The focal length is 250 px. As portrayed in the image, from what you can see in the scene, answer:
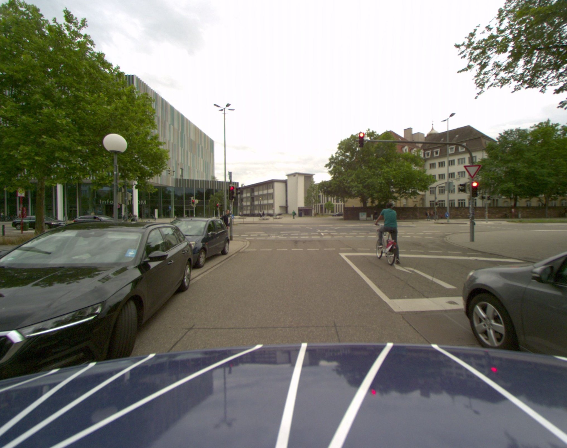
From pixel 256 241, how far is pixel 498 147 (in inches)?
2163

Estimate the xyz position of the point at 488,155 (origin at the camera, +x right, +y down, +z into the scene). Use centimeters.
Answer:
(4532, -1498, 5171)

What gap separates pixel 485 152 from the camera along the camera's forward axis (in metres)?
51.3

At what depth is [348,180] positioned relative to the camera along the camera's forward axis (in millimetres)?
41163

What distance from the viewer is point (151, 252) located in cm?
416

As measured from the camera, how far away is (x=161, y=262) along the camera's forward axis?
14.4ft

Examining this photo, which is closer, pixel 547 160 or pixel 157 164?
pixel 157 164

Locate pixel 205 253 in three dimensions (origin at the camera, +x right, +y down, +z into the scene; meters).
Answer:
(-2.35, 0.91, 8.05)

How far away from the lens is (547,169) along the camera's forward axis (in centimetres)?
4063

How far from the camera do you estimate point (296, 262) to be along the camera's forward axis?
8.78m

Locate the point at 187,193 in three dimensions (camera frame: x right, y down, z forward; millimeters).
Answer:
(-24115, -7777, 66982)

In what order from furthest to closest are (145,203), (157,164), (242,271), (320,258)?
(145,203) → (157,164) → (320,258) → (242,271)

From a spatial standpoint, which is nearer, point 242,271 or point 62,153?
point 242,271

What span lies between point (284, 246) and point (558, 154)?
6745cm

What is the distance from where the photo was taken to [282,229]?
78.3 ft

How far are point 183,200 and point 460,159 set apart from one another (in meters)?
68.6

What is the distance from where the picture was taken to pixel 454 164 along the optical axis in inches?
2252

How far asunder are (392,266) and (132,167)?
43.2ft

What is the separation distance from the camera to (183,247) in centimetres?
597

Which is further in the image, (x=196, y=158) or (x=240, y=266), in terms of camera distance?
(x=196, y=158)

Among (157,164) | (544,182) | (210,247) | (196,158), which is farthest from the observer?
(196,158)

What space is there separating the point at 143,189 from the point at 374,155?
4125 centimetres

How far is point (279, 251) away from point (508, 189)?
161 feet
